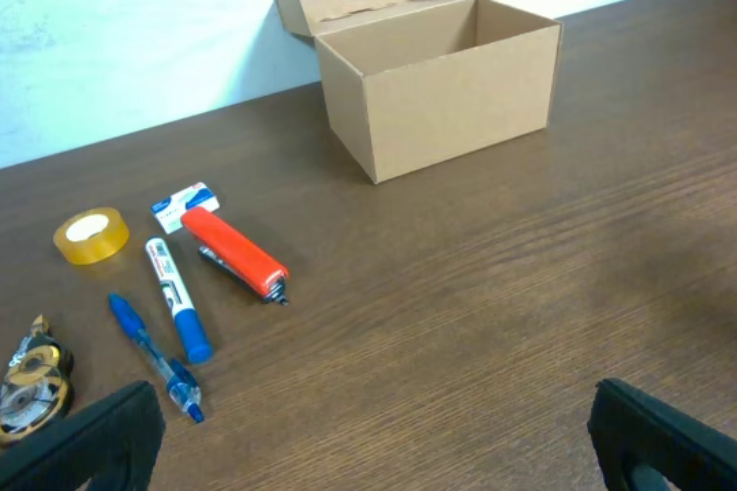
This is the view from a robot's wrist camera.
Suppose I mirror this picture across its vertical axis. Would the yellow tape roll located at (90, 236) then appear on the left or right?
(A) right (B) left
A

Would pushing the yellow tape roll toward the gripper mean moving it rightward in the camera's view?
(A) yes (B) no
A

